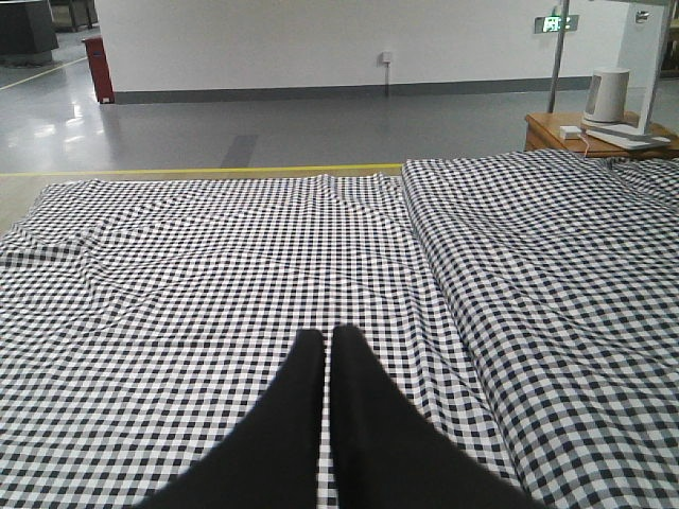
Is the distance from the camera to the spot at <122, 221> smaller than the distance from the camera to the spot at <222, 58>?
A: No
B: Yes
B

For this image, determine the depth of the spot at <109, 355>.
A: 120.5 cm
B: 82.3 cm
B

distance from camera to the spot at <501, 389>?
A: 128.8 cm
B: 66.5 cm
B

